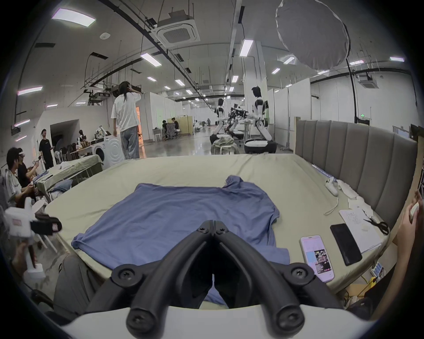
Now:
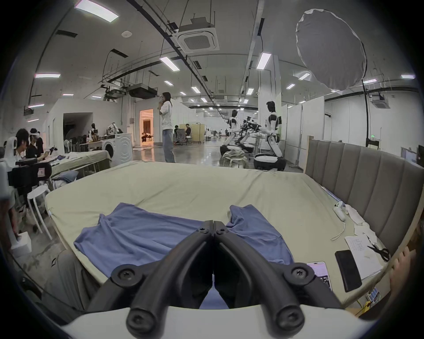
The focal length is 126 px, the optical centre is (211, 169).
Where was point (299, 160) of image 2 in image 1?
[289, 142]
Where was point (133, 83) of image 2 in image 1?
[115, 83]
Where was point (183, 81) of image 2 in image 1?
[166, 76]
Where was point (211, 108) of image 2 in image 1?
[197, 99]
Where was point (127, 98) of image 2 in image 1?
[112, 100]
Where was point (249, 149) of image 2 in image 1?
[239, 136]
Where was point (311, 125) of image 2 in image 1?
[299, 107]
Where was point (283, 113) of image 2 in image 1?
[269, 98]
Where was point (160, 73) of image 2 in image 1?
[142, 70]
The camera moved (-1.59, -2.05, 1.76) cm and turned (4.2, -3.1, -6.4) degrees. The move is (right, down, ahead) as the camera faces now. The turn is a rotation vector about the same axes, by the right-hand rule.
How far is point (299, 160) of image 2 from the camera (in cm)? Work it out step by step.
Same point in image 1: (289, 142)
Lens distortion: too large to triangulate
Estimated depth: about 291.0 cm
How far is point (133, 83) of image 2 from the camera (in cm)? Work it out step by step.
Same point in image 1: (115, 83)
Lens distortion: too large to triangulate
Estimated depth: about 531.9 cm
